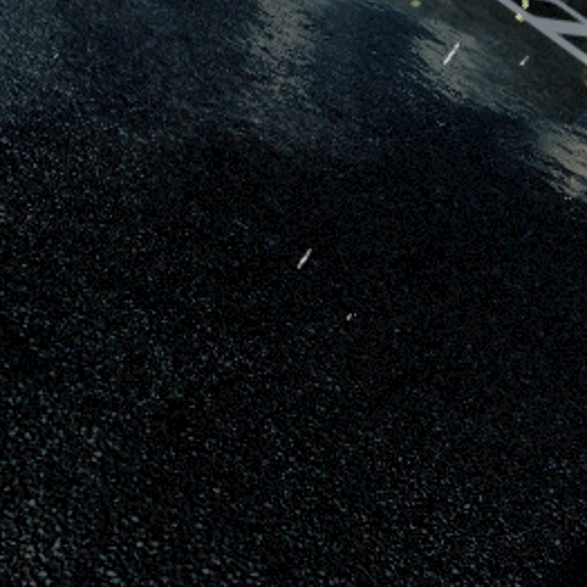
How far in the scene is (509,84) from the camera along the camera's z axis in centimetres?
936

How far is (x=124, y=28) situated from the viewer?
22.0 feet

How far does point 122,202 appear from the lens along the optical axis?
4.78 metres

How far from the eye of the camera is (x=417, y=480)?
3701 millimetres

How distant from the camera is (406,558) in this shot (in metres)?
3.30

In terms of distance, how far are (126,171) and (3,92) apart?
3.35 feet

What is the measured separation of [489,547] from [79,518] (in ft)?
6.44

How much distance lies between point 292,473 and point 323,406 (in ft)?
1.71

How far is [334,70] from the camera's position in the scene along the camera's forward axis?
7632 mm

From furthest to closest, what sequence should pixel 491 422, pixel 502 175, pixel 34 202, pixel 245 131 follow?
pixel 502 175 → pixel 245 131 → pixel 34 202 → pixel 491 422

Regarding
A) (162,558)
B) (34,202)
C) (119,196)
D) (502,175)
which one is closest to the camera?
(162,558)

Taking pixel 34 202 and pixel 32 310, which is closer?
pixel 32 310

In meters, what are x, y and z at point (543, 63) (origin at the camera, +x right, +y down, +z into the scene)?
(3.79, -3.42, 10.67)

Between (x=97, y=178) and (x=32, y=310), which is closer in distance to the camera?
(x=32, y=310)

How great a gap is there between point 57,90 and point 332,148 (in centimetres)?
214

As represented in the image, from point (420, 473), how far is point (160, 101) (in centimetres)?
367

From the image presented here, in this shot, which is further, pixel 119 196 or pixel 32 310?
pixel 119 196

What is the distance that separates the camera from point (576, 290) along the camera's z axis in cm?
581

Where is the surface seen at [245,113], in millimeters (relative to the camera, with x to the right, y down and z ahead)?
(-352, -1470, 6255)

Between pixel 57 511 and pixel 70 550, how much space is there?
0.18 m

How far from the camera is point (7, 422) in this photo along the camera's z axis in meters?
3.31

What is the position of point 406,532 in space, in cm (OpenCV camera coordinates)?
(57, 119, 342)

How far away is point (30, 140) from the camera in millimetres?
4990
